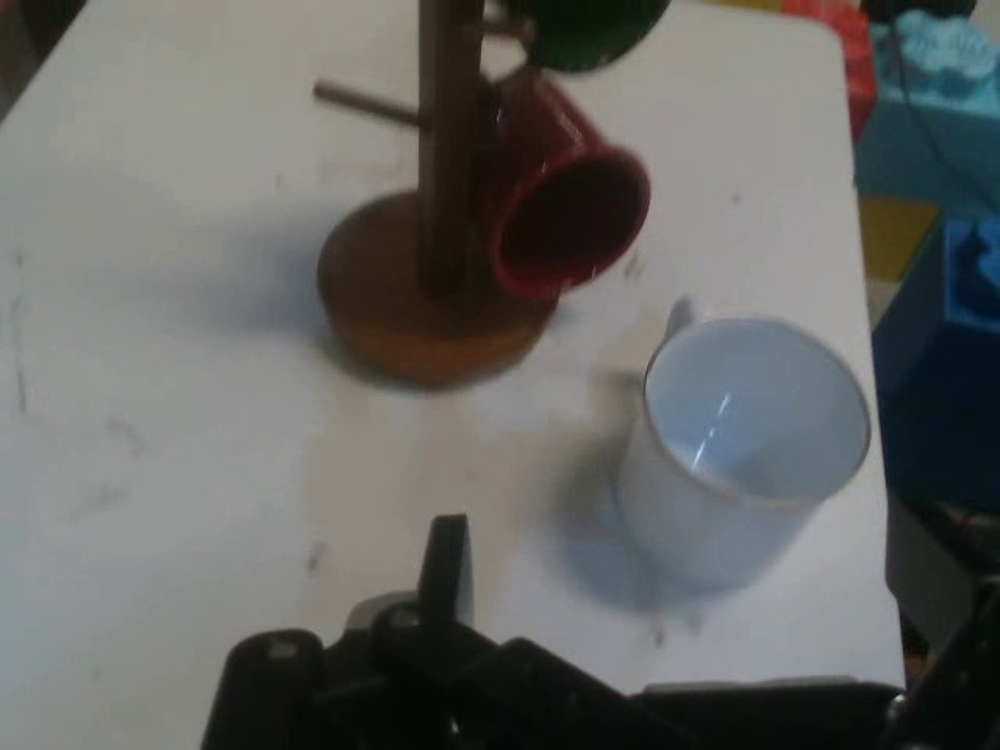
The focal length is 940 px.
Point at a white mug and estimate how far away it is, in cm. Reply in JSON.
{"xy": [752, 428], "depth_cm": 52.2}
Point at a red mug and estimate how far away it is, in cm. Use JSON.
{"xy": [560, 210], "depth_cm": 56.8}
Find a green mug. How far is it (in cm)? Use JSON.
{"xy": [585, 35], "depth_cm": 43.9}
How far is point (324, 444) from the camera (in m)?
0.520
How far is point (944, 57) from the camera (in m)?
1.135
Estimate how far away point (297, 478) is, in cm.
50.7
